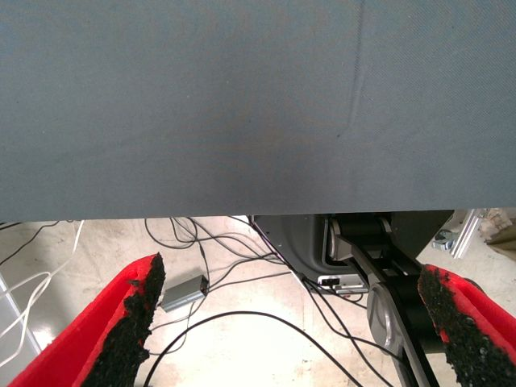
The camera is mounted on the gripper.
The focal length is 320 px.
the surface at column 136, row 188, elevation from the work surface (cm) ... 0.0
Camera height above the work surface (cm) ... 22.3
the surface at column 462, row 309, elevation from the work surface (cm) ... 16.9
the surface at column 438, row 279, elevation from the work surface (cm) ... 15.6
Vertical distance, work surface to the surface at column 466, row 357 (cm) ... 17.6
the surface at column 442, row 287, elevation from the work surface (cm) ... 15.9
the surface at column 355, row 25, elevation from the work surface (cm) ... 0.0
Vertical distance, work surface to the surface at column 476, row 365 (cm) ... 17.9
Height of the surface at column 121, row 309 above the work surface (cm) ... 16.7
